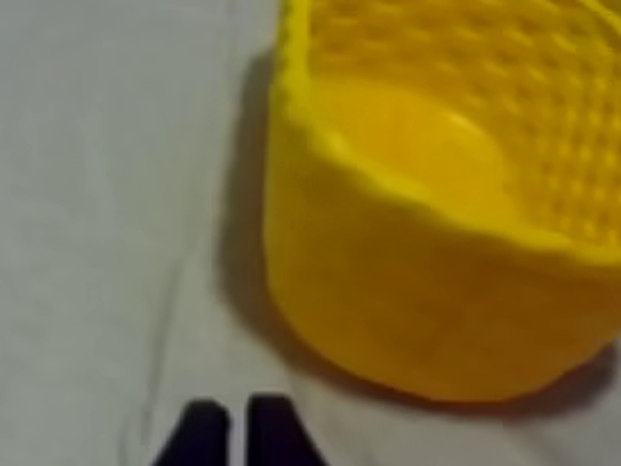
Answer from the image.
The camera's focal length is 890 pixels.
i need the depth for point (144, 189)
A rough figure will do.
about 0.36 m
Could you estimate how much farther point (148, 57) is from the camera than point (39, 207)? A rough figure will do.
about 0.08 m
Please determine whether point (221, 203) is closer to the camera than point (315, 207). (yes/no)
no
As seen in the photo, which lies farther from the camera: point (292, 289) or point (151, 144)?
point (151, 144)
Measure how far point (315, 207) and point (151, 144) are from each other. A rough figure will do.
about 0.14 m
Point (221, 203) is how far from point (148, 57)? A rough figure will do.
about 0.10 m
